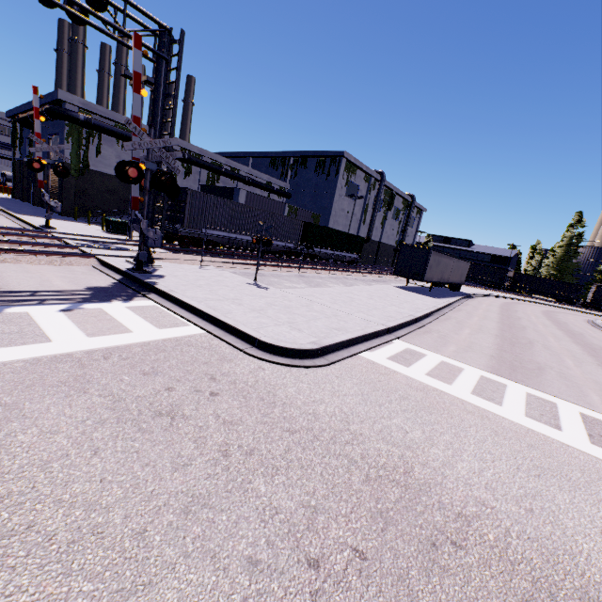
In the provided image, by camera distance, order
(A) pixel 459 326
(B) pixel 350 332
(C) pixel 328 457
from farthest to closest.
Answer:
1. (A) pixel 459 326
2. (B) pixel 350 332
3. (C) pixel 328 457

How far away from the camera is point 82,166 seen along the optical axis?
29.2 meters

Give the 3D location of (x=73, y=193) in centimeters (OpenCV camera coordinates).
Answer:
(-2182, -1034, 2891)

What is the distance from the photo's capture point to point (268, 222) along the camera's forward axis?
25828 mm

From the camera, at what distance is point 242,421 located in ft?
14.1

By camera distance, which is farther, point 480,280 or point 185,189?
point 480,280

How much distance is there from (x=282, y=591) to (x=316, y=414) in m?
2.57

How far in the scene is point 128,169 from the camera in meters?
9.96

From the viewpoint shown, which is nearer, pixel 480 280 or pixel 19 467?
pixel 19 467

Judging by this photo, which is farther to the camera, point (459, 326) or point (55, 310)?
point (459, 326)

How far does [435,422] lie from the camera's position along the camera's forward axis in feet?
17.6

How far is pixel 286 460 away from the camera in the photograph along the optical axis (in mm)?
3736

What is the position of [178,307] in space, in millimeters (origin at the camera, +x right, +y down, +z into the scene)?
(-3562, 177, 8734)

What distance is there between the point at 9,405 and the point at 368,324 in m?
8.92

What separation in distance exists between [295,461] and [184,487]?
1313 millimetres

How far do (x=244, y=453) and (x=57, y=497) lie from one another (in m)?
1.80

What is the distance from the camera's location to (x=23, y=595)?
6.66ft

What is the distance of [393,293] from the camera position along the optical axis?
69.1 feet

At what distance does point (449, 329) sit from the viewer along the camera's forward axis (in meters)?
13.7

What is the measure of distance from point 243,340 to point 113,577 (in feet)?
16.6

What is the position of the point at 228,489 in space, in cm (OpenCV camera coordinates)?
(-77, 198, 316)

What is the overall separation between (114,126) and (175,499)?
120ft

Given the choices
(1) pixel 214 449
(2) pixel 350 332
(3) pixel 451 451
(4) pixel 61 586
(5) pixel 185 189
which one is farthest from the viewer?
(5) pixel 185 189
